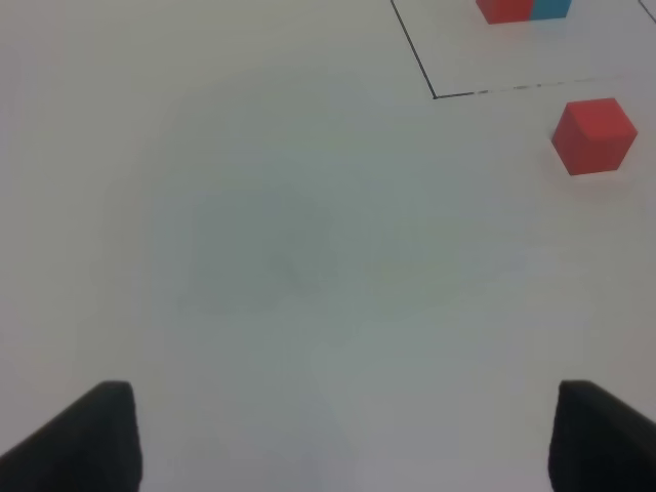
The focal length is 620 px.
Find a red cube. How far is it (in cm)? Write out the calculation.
Position in the image: (593, 134)
Endpoints: (551, 141), (637, 130)
Size in pixels = sqrt((637 - 551)**2 + (141 - 130)**2) = 87 px
Physical size ~ 6.4 cm
Distance = focal length * physical size / size in pixels = 620 * 6.4 / 87 = 45.6 cm
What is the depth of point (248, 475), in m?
0.344
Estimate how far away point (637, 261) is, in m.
0.434
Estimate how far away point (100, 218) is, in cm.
45.5
